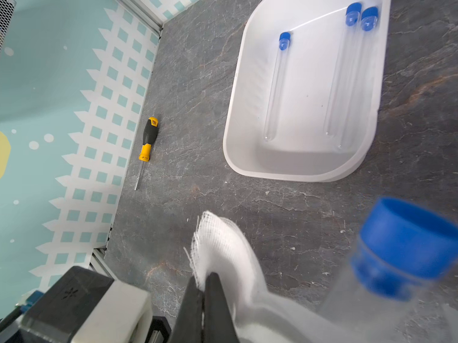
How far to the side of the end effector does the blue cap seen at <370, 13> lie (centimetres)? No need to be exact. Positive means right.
20
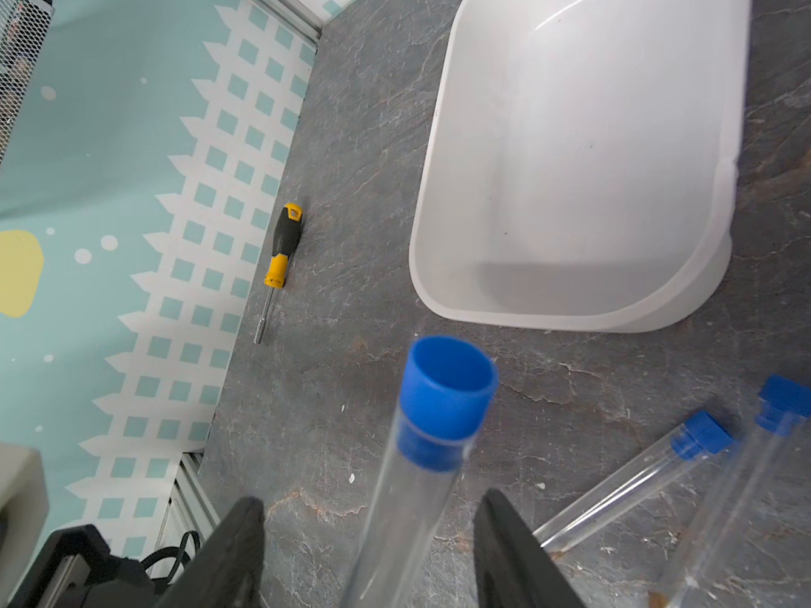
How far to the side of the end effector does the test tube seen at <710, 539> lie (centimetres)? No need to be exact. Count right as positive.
15
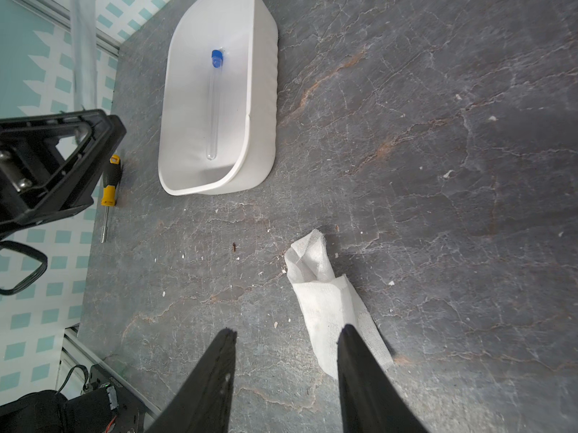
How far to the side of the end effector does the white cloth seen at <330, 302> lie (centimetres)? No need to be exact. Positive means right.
4
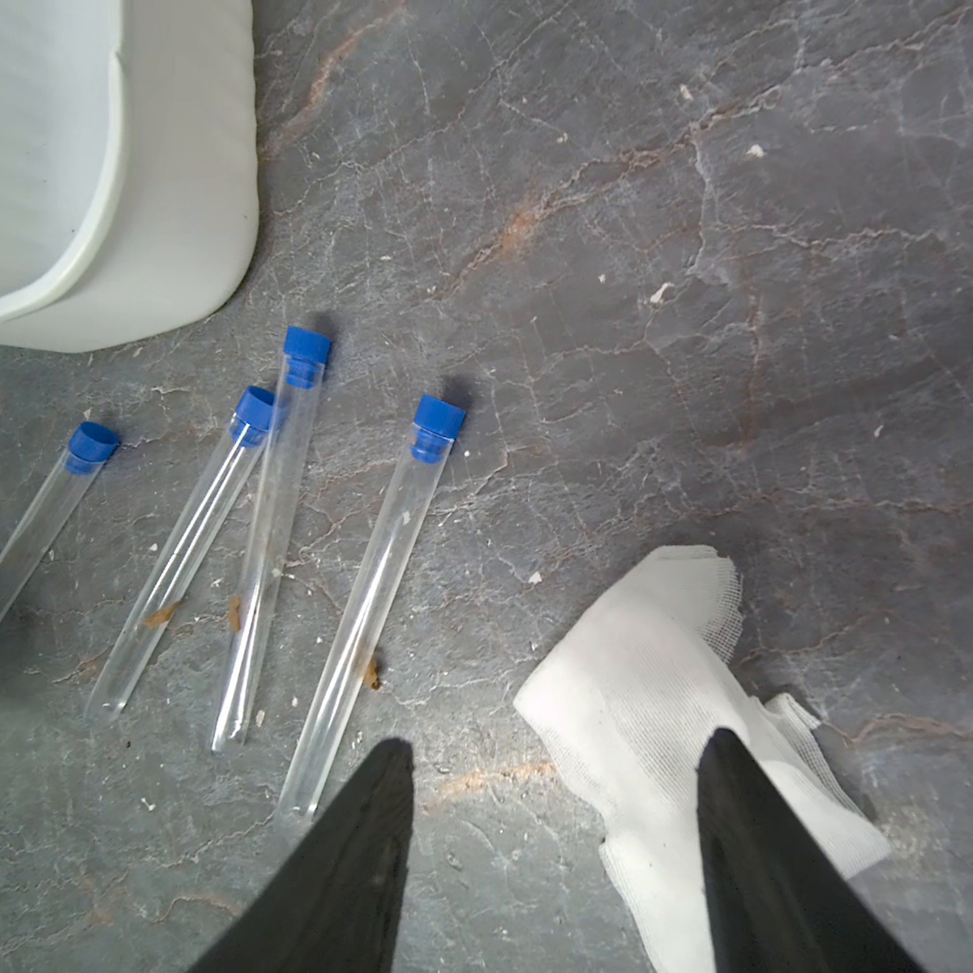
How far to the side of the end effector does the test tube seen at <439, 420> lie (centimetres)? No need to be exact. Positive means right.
-4
